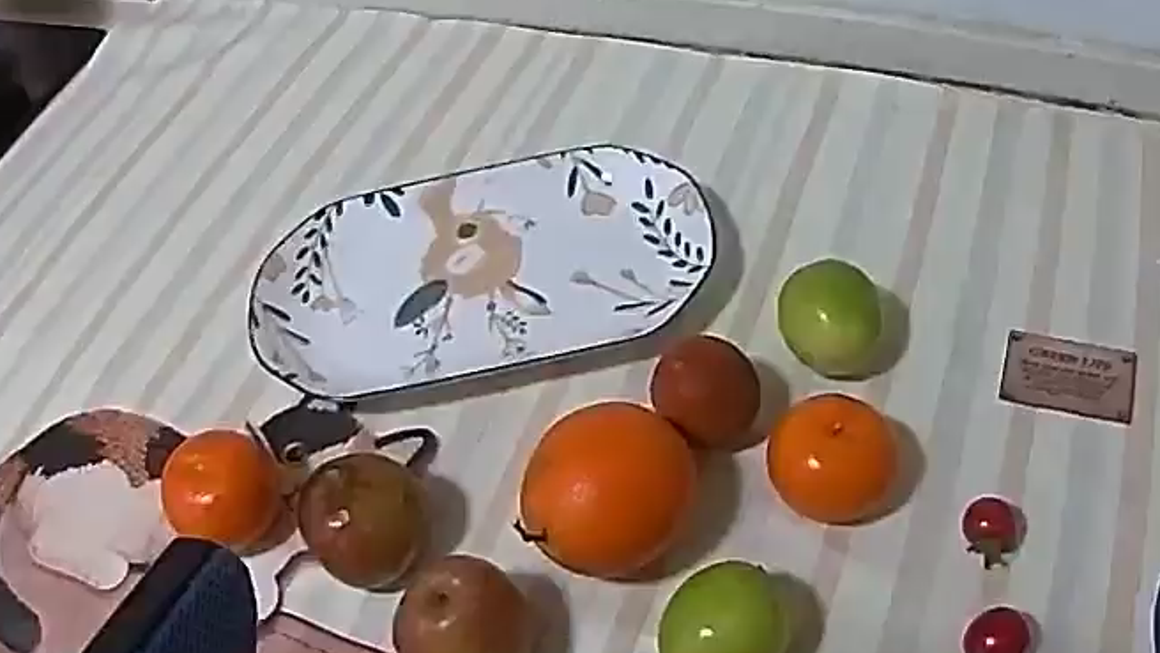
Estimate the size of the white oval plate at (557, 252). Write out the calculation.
Real size ~ 28.2 cm
Edges: (250, 320), (711, 223)
Size in the image = sqrt((711 - 250)**2 + (320 - 223)**2) = 471 px
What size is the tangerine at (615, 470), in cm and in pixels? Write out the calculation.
Real size ~ 8.2 cm
Edges: (571, 568), (644, 407)
Size in the image = sqrt((644 - 571)**2 + (568 - 407)**2) = 177 px
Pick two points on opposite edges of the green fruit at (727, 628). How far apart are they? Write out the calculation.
Real size ~ 5.7 cm
Edges: (658, 628), (789, 628)
Size in the image = 789 - 658 = 131 px
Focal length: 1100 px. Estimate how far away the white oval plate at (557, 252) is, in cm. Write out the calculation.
Depth = focal length * real size / size in the image = 1100 * 28.2 / 471 = 65.9 cm
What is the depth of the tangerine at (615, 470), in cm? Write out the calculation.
Depth = focal length * real size / size in the image = 1100 * 8.2 / 177 = 51.0 cm
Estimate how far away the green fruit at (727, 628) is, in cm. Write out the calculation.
Depth = focal length * real size / size in the image = 1100 * 5.7 / 131 = 47.9 cm
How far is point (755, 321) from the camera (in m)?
0.620
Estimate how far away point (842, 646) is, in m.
0.483
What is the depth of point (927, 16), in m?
0.735
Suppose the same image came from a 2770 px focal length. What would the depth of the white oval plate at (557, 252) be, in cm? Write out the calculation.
Depth = focal length * real size / size in the image = 2770 * 28.2 / 471 = 165.8 cm
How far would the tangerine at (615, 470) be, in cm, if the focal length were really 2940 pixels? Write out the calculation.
Depth = focal length * real size / size in the image = 2940 * 8.2 / 177 = 136.2 cm
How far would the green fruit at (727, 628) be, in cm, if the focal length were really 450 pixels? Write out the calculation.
Depth = focal length * real size / size in the image = 450 * 5.7 / 131 = 19.6 cm
